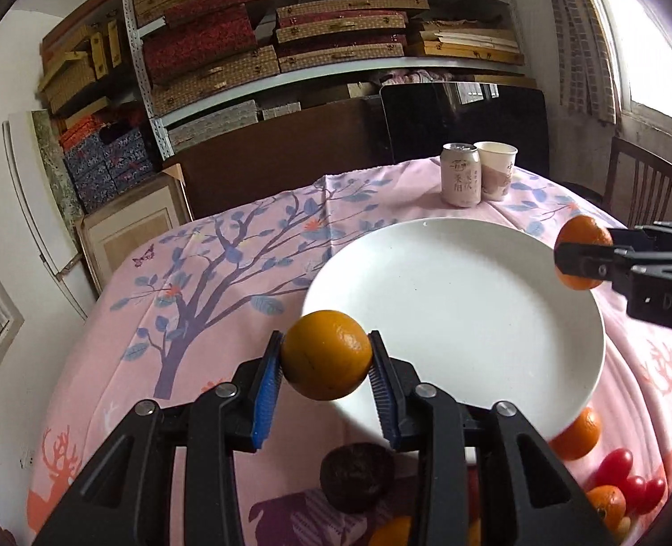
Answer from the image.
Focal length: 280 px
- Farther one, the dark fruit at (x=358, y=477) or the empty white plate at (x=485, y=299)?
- The empty white plate is further away.
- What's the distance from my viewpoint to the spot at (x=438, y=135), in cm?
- About 99.2 cm.
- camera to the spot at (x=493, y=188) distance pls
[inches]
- Maybe 14.5 in.
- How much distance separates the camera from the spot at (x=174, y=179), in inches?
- It's about 36.5 in away.
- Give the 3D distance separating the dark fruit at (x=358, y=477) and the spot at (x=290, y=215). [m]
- It comes to 0.404 m.
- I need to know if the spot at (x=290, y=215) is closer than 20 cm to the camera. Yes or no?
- no
